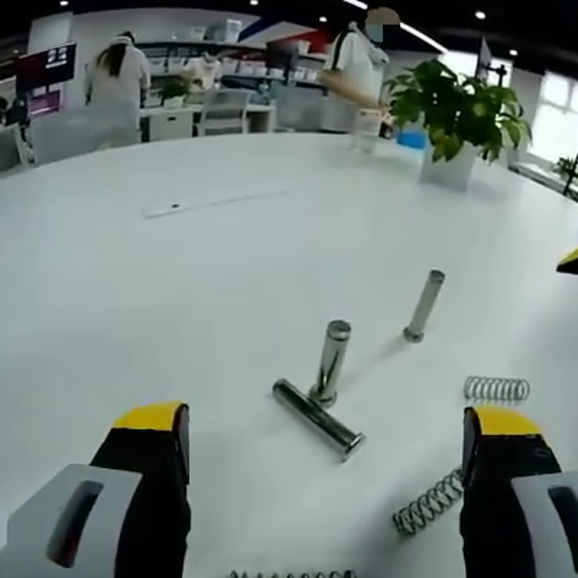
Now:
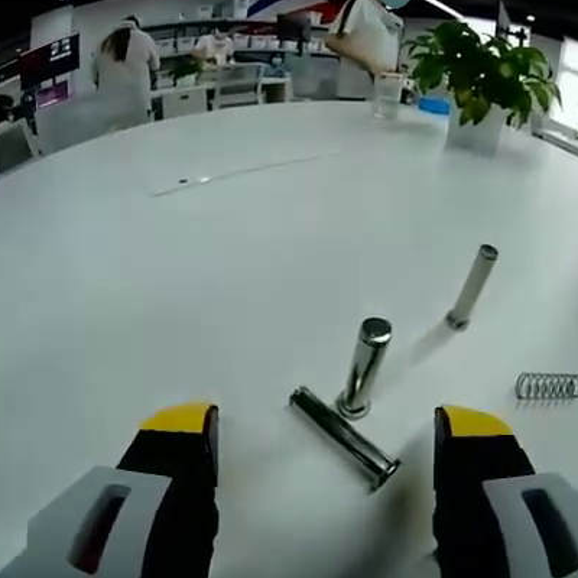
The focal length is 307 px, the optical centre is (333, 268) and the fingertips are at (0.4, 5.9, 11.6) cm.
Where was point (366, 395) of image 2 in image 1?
[332, 387]
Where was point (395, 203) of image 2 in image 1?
[366, 233]
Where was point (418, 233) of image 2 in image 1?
[384, 260]
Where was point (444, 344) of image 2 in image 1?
[400, 353]
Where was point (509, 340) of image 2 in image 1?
[460, 350]
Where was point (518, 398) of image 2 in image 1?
[465, 397]
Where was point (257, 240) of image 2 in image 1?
[239, 261]
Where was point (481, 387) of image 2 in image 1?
[433, 387]
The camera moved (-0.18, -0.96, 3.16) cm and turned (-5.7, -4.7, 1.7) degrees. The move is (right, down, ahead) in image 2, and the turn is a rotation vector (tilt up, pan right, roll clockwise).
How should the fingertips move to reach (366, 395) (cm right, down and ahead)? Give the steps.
In image 1: (332, 387)
Lens distortion: small
With the camera's turn undone = (332, 387) rotated by (5.7, 4.7, -1.7) degrees = (360, 353)
Parallax in y = 353 − 395 = -42 px
Pixels from centre = 353 − 268 = 85 px
Depth = (focal length × move down − pixels from centre × move ahead) / parallax = (307 × (-0.96) − 85 × 3.16) / (-42) = (-294.72 − 268.6) / (-42) = -563.32 / (-42) = 13.4 cm
Right of the camera ≈ 1.5 cm
Down from the camera ≈ 5.9 cm
From the fingertips = (right, down, depth) − fingertips = (1.5, 5.9, 13.4) − (0.4, 5.9, 11.6) = (1.1, 0.0, 1.8) cm
Between the fingers? no
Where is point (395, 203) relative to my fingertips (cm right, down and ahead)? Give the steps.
In image 1: (366, 233)
Lens distortion: small
With the camera's turn undone = (366, 233) rotated by (5.7, 4.7, -1.7) degrees = (391, 200)
Parallax in x = 391 − 395 = -4 px, too small to triangulate
Depth ≈ 33.0 cm
Right of the camera ≈ 6.9 cm
Down from the camera ≈ -7.3 cm
From the fingertips = (right, down, depth) − fingertips = (6.9, -7.3, 33.0) − (0.4, 5.9, 11.6) = (6.5, -13.2, 21.4) cm
Between the fingers? no
